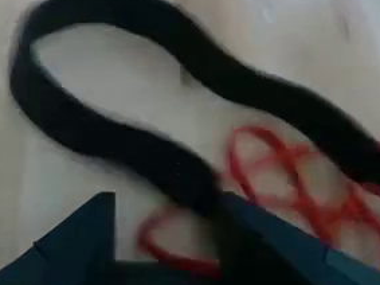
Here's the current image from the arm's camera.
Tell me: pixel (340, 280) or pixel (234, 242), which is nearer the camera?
pixel (340, 280)
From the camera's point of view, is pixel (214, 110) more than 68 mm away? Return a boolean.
True
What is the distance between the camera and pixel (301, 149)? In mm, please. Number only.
145
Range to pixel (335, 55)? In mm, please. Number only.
174
